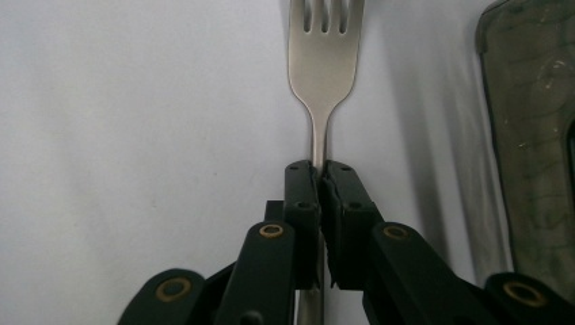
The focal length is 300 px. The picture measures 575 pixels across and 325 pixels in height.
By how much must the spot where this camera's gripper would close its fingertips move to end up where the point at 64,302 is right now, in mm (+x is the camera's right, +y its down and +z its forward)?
(-95, 48, 1)

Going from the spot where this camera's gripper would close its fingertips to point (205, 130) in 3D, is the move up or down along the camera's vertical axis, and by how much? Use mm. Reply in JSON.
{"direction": "up", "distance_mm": 18}

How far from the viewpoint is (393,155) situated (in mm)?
105

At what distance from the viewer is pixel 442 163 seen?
10.6cm

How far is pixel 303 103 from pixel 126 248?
0.277 ft

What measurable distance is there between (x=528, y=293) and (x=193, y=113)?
0.328 ft

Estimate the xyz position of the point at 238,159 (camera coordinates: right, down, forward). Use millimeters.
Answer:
(-17, -1, 105)

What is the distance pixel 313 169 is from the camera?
8.7 cm

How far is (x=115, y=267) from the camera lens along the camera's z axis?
0.363ft

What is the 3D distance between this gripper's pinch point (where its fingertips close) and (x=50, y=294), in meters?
0.109

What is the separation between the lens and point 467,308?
4.7 centimetres

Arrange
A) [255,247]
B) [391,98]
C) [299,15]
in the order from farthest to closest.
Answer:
[391,98]
[299,15]
[255,247]

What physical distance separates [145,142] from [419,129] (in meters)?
0.097

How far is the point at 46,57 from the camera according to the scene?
9.9 centimetres

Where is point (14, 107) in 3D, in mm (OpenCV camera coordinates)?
(-95, -19, 102)

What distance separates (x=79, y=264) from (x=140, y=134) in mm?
56

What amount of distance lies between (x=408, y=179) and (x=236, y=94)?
2.70 inches

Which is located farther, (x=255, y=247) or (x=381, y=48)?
(x=381, y=48)

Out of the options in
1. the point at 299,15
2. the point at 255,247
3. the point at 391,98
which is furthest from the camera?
the point at 391,98

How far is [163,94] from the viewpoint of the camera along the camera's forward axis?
101mm

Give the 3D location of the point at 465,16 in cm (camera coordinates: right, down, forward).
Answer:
(6.0, -4.9, 9.8)

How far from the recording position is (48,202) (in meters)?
0.107

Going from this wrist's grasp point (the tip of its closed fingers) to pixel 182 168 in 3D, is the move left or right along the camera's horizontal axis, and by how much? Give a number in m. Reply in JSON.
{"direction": "left", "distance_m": 0.046}

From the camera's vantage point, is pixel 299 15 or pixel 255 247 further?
pixel 299 15

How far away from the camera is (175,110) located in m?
0.102

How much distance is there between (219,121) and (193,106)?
0.033ft

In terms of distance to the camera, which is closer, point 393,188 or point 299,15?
point 299,15
